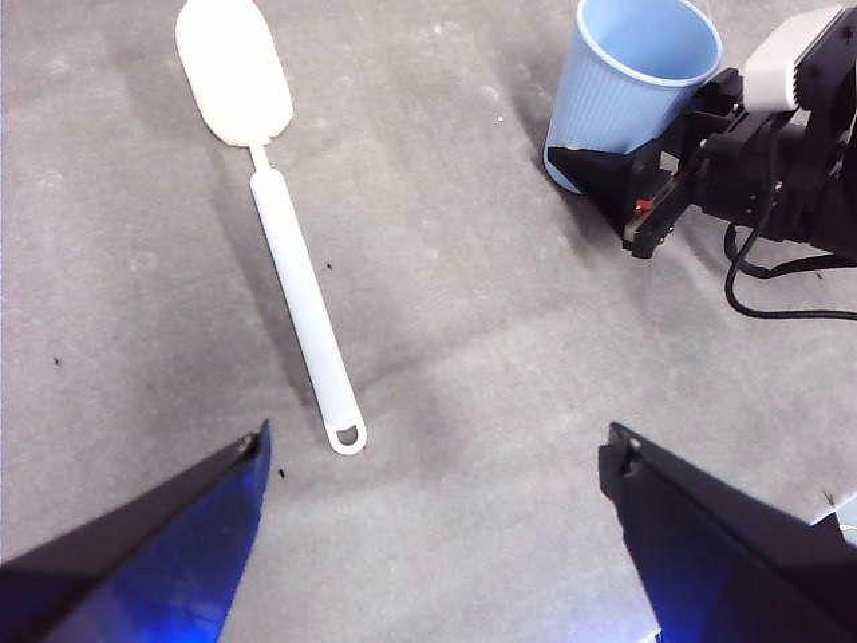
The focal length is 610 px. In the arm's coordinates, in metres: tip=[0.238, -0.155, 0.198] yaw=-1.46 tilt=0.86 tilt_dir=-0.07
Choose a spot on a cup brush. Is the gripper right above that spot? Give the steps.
Cup brush: pixel (288, 269)
Going straight down, the gripper lands at: (361, 556)
Gap right in the image ≈ -0.050 m
Gap up in the image ≈ 0.141 m
Image right, in the arm's axes = (cos(yaw), sin(yaw)) = (cos(-1.46), sin(-1.46)) = (0.111, -0.994)
Image up, in the arm's axes = (-sin(yaw), cos(yaw)) = (0.994, 0.111)
Move = gap right × image right + gap up × image up = -0.050 × (0.111, -0.994) + 0.141 × (0.994, 0.111) = (0.135, 0.065) m
Goal = tip + move = (0.238, -0.155) + (0.135, 0.065) = (0.373, -0.090) m
Length of the move = √(0.135² + 0.065²) = 0.150 m
Lined up (within 0.02 m)? 0.150 ≥ 0.02, so no
